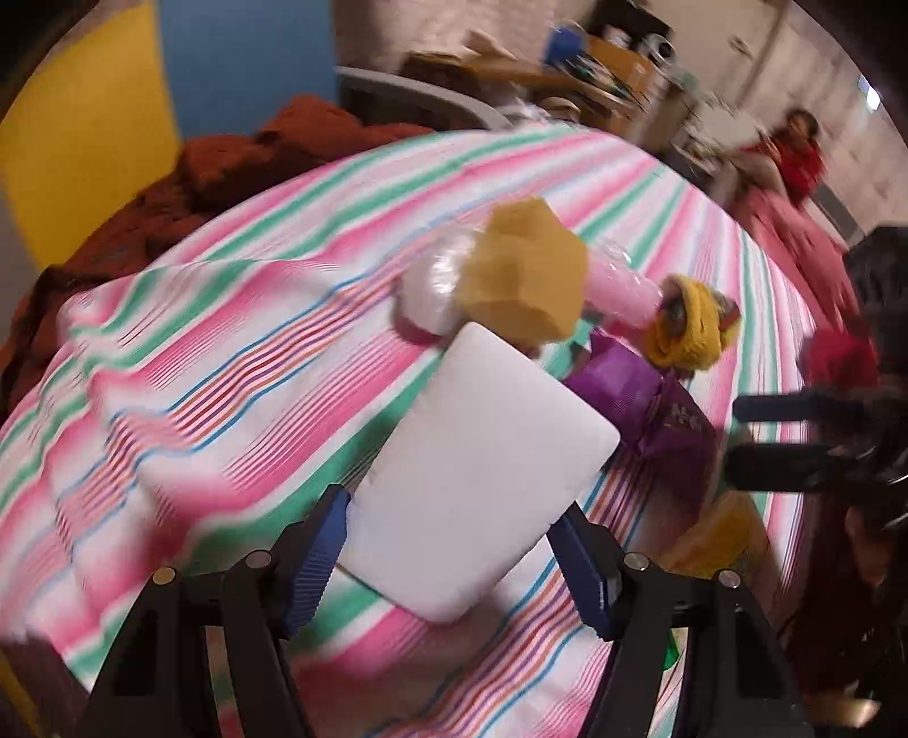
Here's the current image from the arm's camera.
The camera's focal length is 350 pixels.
Query: Would the mustard sponge need a longer hook than the white foam block at (476, 482) to pull it in to the camera?
Result: Yes.
Query: Using a depth slice that isolates whichever of the mustard sponge and the white foam block at (476, 482) is nearer, would the slice exclude the white foam block at (476, 482)?
Result: No.
